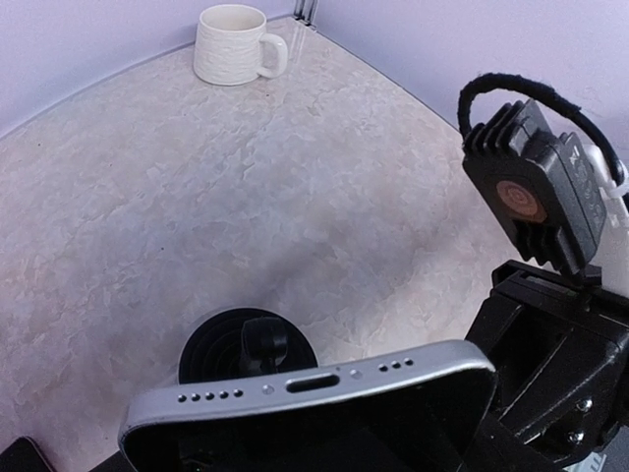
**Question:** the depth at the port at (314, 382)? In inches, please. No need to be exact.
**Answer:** 2 inches.

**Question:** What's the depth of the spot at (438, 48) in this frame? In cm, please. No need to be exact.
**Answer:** 50 centimetres.

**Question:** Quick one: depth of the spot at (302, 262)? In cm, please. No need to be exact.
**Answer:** 33 centimetres.

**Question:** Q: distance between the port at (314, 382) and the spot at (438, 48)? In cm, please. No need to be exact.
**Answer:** 60 centimetres.

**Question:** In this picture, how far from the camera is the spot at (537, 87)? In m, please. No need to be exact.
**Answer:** 0.10 metres.

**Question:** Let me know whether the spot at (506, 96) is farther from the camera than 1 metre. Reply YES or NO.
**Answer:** NO.

